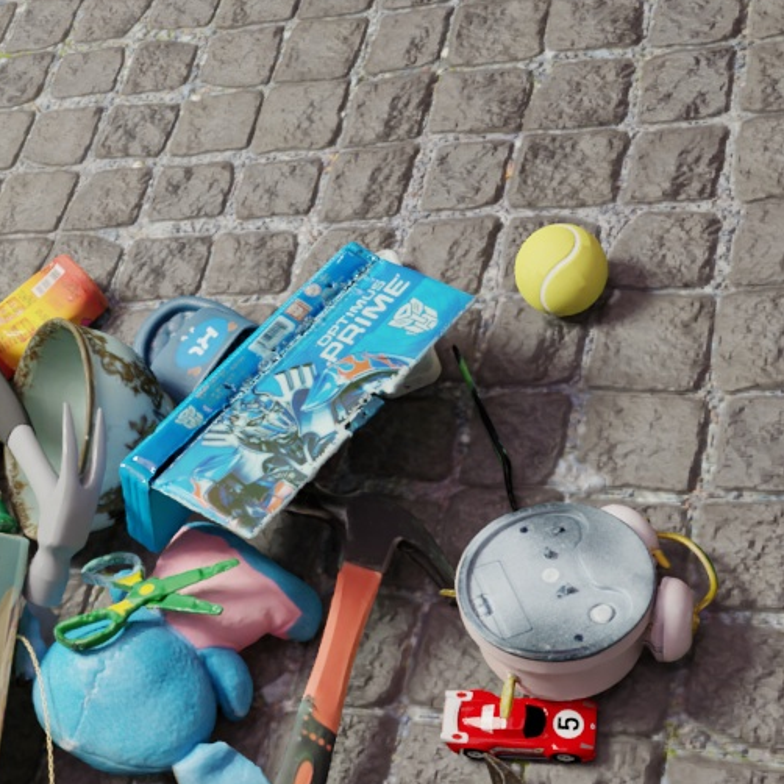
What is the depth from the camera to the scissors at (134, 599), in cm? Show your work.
Opposite edges: (55, 637), (238, 562)
True size across the line of sight: about 12.6 cm
Size in the image = sqrt((238 - 55)^2 + (637 - 562)^2) = 198 px
Focal length: about 1430 px
Distance = focal length * true size / size in the image = 1430 * 12.6 / 198 = 91.0 cm
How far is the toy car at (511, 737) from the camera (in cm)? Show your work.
Opposite edges: (442, 723), (597, 728)
True size across the line of sight: about 9.4 cm
Size in the image = sqrt((597 - 442)^2 + (728 - 723)^2) = 155 px
Distance = focal length * true size / size in the image = 1430 * 9.4 / 155 = 86.7 cm
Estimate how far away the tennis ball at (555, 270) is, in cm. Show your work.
Opposite edges: (513, 270), (608, 270)
True size across the line of sight: about 6.8 cm
Size in the image = 608 - 513 = 95 px
Distance = focal length * true size / size in the image = 1430 * 6.8 / 95 = 102.4 cm
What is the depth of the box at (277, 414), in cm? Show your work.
Opposite edges: (143, 546), (417, 271)
True size across the line of sight: about 25.8 cm
Size in the image = sqrt((417 - 143)^2 + (546 - 271)^2) = 388 px
Distance = focal length * true size / size in the image = 1430 * 25.8 / 388 = 95.1 cm
